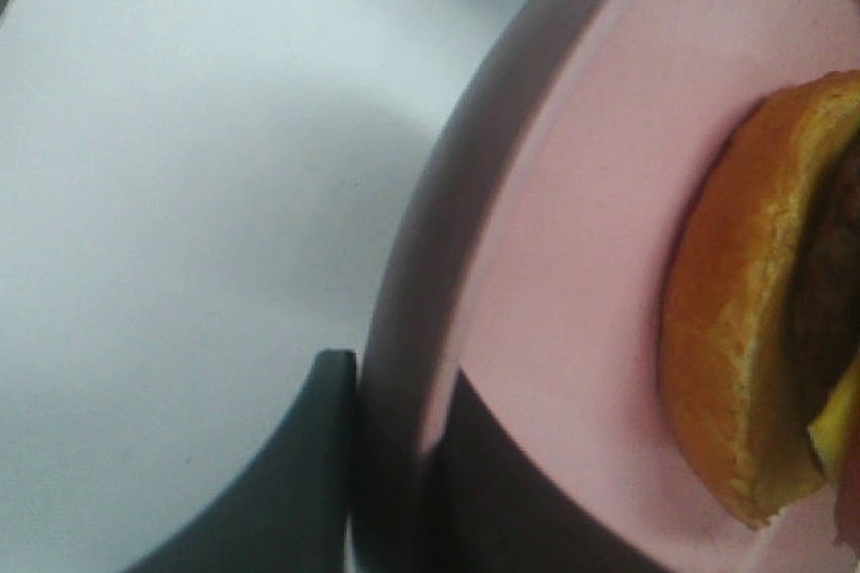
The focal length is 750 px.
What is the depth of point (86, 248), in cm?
24.9
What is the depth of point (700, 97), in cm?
15.9
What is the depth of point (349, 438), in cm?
9.2
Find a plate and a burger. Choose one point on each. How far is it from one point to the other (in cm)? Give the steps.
Plate: pixel (574, 252), depth ~ 14.8 cm
Burger: pixel (741, 329), depth ~ 15.1 cm
Offset across the image ~ 3.7 cm
Depth offset = 15.1 - 14.8 = 0.3 cm
Distance = sqrt(offset across the image**2 + depth offset**2) = sqrt(3.7**2 + 0.3**2) = 3.7 cm
